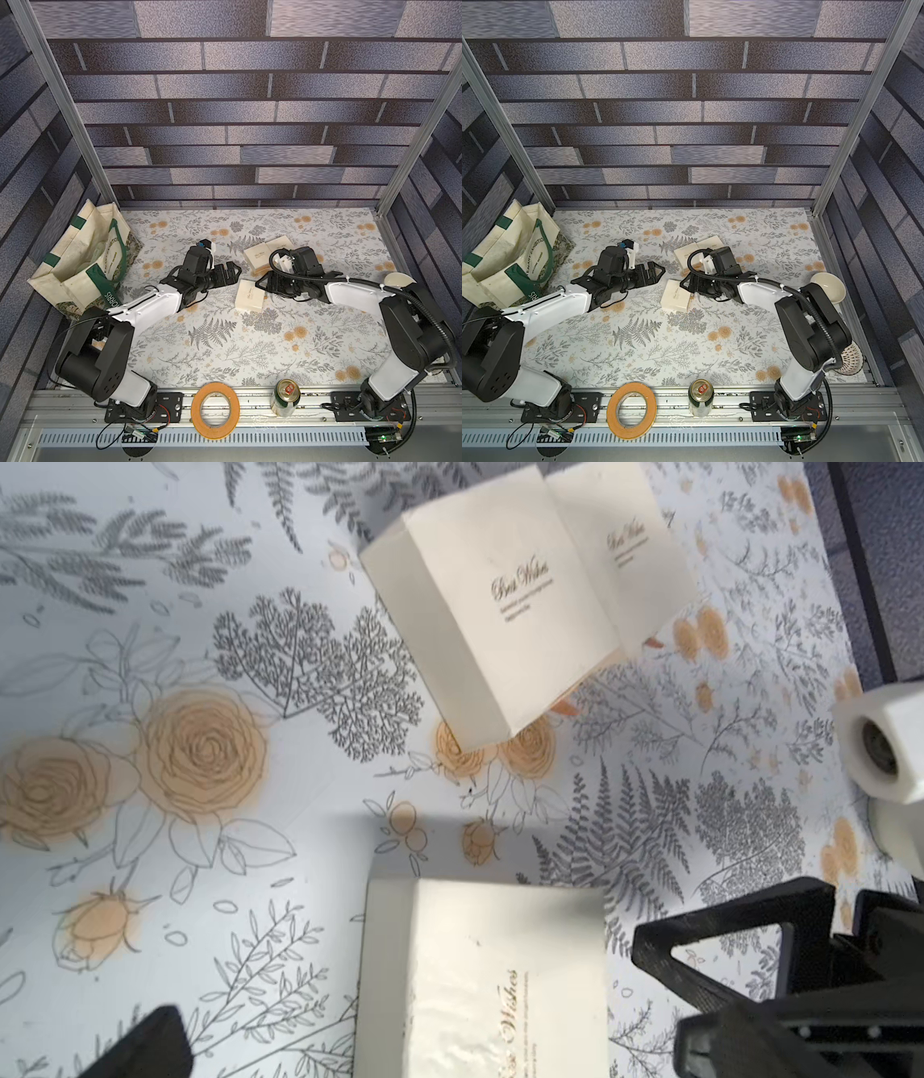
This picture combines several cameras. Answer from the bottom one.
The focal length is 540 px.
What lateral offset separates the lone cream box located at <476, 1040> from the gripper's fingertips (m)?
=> Maybe 0.011 m right.
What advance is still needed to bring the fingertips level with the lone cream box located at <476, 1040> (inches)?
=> 2.0 in.
